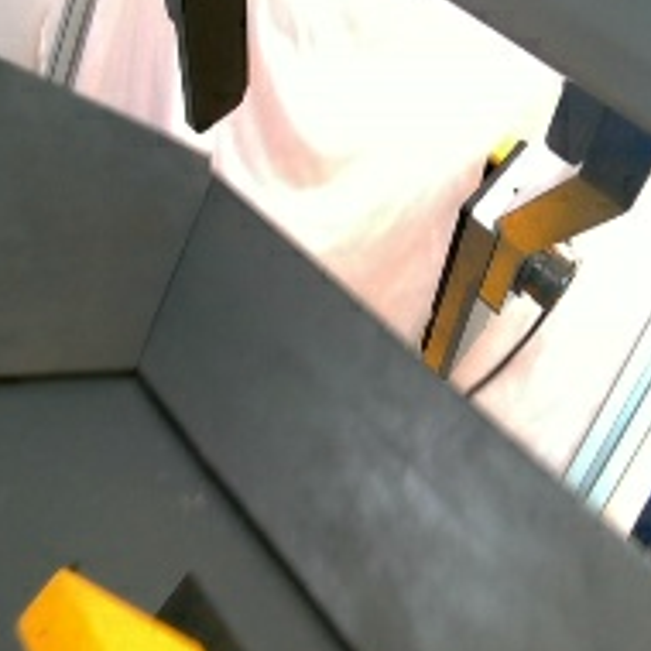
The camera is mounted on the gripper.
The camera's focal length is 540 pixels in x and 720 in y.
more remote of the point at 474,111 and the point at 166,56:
the point at 166,56
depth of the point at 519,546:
44.4 centimetres
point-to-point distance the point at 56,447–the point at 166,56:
59.2 centimetres
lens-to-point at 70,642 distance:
16.8 centimetres
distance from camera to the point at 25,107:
44.4 centimetres
